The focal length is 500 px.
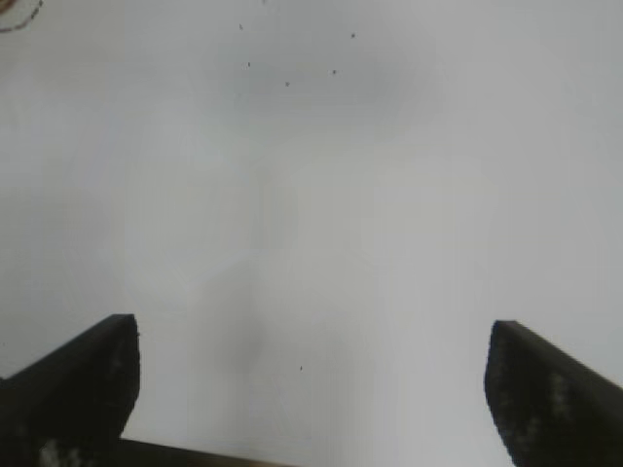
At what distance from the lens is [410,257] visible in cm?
33.1

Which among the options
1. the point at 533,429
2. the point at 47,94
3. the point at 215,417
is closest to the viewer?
the point at 533,429

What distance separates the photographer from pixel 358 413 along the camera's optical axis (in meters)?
0.295

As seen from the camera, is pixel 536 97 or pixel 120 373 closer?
pixel 120 373

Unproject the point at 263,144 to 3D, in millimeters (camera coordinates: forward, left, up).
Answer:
(353, 36, 56)

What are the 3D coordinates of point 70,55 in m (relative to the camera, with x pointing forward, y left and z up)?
(0.367, 0.178, 0.122)

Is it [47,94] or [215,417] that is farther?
[47,94]

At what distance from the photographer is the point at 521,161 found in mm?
361

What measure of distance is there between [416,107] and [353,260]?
12.8cm

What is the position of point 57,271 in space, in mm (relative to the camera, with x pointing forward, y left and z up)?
(314, 160, -31)

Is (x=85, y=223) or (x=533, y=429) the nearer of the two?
(x=533, y=429)

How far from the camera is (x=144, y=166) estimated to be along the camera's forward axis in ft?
1.124

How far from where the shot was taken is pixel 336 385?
300 millimetres

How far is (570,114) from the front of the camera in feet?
1.235

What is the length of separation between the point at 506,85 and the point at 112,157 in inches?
11.52

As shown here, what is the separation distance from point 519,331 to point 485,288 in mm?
227

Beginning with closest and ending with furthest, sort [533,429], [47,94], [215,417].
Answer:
[533,429], [215,417], [47,94]

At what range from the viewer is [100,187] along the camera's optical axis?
335mm

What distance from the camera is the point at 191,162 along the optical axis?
13.59 inches

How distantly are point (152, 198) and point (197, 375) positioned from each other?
11.9 centimetres

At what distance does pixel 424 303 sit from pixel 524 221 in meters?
0.093

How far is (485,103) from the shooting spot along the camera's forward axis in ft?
1.231

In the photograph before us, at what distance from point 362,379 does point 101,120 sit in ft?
0.817
